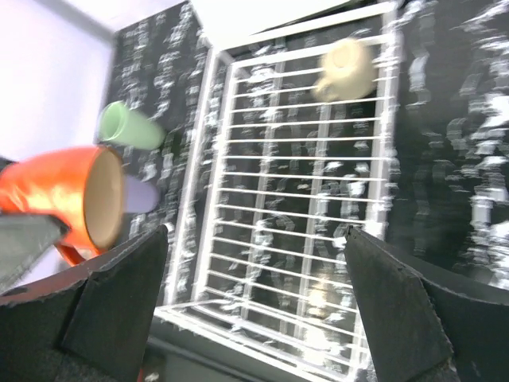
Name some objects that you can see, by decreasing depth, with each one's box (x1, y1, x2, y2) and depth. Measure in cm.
- green cup: [99, 101, 165, 150], 62.0 cm
- purple cup: [124, 174, 160, 213], 60.5 cm
- white wire dish rack: [155, 2, 401, 381], 49.1 cm
- beige mug: [313, 37, 377, 103], 36.5 cm

